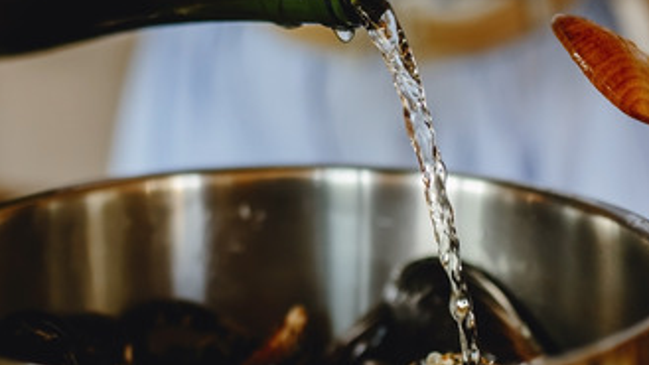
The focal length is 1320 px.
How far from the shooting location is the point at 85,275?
598 millimetres

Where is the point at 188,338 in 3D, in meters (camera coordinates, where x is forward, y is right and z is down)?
(0.56, -0.06, 0.07)

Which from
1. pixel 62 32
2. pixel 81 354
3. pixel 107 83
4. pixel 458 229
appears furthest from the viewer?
pixel 107 83

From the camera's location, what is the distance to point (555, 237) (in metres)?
0.58

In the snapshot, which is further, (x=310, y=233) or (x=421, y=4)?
(x=421, y=4)

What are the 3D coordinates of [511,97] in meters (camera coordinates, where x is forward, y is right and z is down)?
(1.09, 0.15, -0.07)

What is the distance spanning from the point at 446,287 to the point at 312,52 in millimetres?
546

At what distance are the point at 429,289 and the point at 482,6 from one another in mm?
513

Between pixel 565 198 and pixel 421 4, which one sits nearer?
pixel 565 198

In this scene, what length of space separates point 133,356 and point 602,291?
20 centimetres

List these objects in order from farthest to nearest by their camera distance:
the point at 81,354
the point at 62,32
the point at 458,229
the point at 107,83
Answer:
the point at 107,83 → the point at 62,32 → the point at 458,229 → the point at 81,354

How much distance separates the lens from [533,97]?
1097mm

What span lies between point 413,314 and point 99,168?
2.79 metres

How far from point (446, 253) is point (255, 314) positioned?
0.40ft

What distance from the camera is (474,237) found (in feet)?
1.98

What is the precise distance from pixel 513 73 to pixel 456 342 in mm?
584

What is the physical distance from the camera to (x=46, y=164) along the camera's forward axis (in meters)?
3.43

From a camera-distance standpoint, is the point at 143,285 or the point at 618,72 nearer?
the point at 618,72

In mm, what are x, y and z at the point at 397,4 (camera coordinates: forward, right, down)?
(1018, 55, -136)

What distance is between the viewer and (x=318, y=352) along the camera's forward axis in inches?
24.1

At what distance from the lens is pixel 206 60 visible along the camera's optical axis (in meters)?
1.13

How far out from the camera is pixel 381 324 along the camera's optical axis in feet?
1.82

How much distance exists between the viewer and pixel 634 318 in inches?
21.0
